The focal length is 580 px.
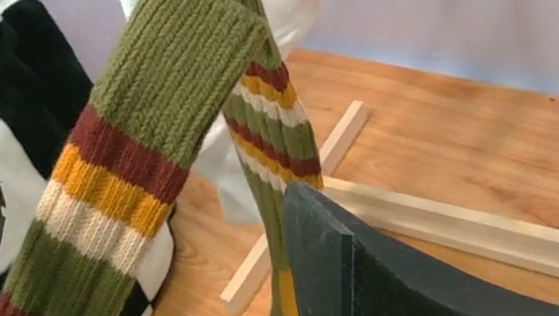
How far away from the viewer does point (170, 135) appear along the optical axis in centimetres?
14.4

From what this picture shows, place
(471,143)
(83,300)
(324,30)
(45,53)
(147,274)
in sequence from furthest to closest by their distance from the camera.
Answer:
(324,30) → (471,143) → (147,274) → (45,53) → (83,300)

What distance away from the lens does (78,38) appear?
25.43 inches

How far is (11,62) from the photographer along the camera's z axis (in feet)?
1.38

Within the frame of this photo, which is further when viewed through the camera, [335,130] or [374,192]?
[335,130]

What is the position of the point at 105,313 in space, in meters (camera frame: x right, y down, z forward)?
(-0.044, 0.040, 0.143)

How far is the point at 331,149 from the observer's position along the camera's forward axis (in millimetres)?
637

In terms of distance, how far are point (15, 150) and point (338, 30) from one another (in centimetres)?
47.8

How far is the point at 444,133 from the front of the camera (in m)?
0.62

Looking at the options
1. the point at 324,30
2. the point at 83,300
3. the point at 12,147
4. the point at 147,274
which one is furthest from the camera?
the point at 324,30

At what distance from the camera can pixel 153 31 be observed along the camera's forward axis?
14.1cm

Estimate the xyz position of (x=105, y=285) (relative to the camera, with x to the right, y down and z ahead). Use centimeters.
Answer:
(-4.4, 3.2, 14.2)

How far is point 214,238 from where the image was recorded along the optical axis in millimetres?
605

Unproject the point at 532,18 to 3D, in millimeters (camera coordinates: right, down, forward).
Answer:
(233, -133, 595)

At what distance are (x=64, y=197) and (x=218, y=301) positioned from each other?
0.43 meters

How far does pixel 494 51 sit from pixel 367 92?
0.449 ft

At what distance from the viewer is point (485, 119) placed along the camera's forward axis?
2.054 ft

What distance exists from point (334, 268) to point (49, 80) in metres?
0.42

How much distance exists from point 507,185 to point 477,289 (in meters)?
0.50

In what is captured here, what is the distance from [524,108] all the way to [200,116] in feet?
1.77

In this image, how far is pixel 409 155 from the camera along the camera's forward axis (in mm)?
617

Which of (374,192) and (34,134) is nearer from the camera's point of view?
(34,134)

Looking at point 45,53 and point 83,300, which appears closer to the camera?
point 83,300
